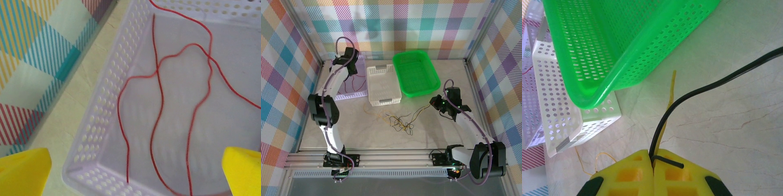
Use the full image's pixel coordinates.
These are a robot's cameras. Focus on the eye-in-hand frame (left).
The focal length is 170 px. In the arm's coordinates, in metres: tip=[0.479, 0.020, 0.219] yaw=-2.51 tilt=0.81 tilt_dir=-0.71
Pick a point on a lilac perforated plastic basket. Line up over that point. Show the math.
Lilac perforated plastic basket: pixel (102, 113)
Going straight down, the gripper lands at: (163, 152)
Error right in the image ≈ -0.089 m
Error up in the image ≈ 0.059 m
Image right, in the arm's axes = (cos(yaw), sin(yaw)) = (cos(-2.51), sin(-2.51)) = (-0.807, -0.590)
Image up, in the arm's axes = (-sin(yaw), cos(yaw)) = (0.590, -0.807)
Move = error right × image right + error up × image up = -0.089 × (-0.807, -0.590) + 0.059 × (0.590, -0.807) = (0.107, 0.005) m
Goal = tip + move = (0.479, 0.020) + (0.107, 0.005) = (0.586, 0.025) m
Length of the move = √(0.107² + 0.005²) = 0.107 m
Lined up before the move (within 0.02 m)? 0.107 ≥ 0.02, so no
